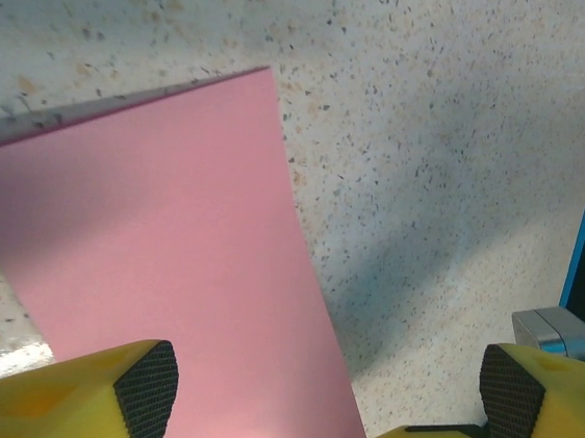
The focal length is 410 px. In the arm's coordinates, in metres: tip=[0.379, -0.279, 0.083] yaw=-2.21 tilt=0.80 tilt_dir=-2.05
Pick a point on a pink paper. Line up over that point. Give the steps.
Pink paper: pixel (143, 222)
Going straight down, the gripper lands at: (184, 259)
Error right in the image ≈ -0.012 m
Error up in the image ≈ 0.017 m
Image right, in the arm's axes = (cos(yaw), sin(yaw)) = (cos(-2.21), sin(-2.21)) = (-0.597, -0.803)
Image up, in the arm's axes = (-sin(yaw), cos(yaw)) = (0.803, -0.597)
Move = error right × image right + error up × image up = -0.012 × (-0.597, -0.803) + 0.017 × (0.803, -0.597) = (0.021, -0.001) m
Goal = tip + move = (0.379, -0.279) + (0.021, -0.001) = (0.400, -0.280) m
Length of the move = √(0.021² + (-0.001)²) = 0.021 m
Lined up before moving (within 0.02 m)? 0.021 ≥ 0.02, so no
